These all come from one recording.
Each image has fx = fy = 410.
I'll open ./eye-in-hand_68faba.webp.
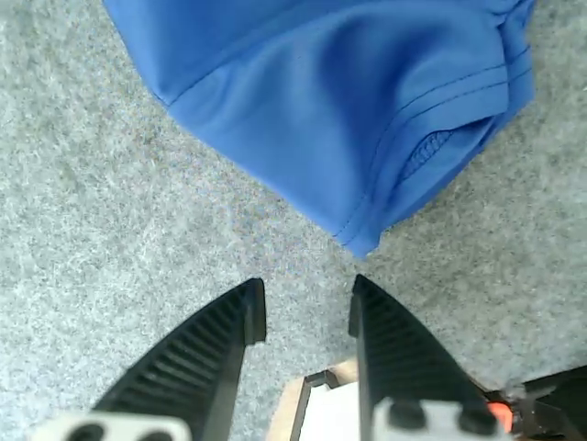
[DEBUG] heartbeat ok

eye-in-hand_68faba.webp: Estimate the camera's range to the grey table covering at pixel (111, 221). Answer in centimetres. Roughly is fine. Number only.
20
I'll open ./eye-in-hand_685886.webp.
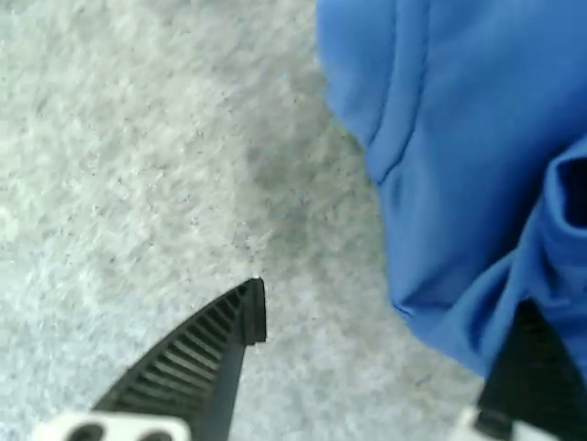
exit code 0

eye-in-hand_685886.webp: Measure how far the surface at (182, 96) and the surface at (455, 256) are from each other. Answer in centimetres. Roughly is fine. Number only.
10
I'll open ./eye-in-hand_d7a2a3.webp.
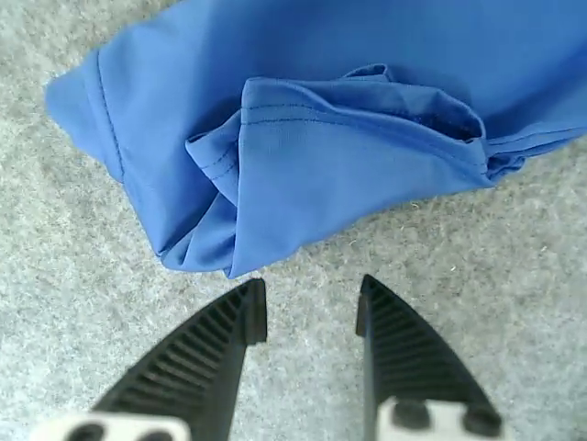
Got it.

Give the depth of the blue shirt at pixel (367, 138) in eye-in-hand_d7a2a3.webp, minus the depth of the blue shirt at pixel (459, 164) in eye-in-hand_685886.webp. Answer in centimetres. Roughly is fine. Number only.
7
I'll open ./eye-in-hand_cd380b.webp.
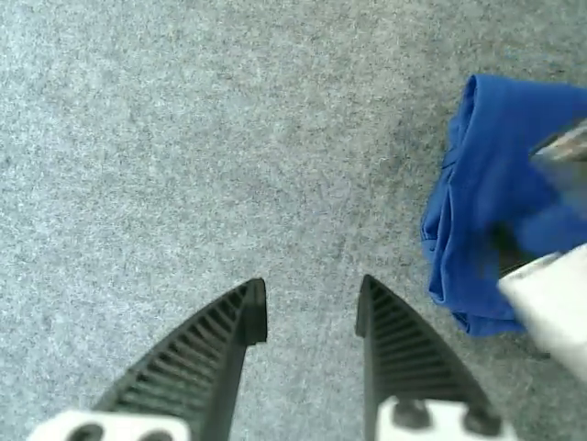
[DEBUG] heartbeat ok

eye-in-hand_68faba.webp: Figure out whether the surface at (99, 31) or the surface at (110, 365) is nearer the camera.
surface at (99, 31)
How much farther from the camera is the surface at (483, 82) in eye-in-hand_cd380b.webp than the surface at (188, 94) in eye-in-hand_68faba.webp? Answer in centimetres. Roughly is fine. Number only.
6
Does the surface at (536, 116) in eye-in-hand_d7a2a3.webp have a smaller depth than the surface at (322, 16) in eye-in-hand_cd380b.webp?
yes
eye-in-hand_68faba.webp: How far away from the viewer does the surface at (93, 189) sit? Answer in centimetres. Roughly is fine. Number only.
20
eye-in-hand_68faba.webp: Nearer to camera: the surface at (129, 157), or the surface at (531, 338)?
surface at (129, 157)
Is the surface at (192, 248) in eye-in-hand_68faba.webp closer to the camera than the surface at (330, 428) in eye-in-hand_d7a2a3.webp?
yes
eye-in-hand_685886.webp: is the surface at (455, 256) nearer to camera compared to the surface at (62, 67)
yes
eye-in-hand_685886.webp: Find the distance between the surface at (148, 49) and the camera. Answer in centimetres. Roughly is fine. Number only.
13
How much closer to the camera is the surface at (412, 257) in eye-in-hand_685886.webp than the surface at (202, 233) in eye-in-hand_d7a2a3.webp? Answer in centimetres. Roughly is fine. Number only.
7
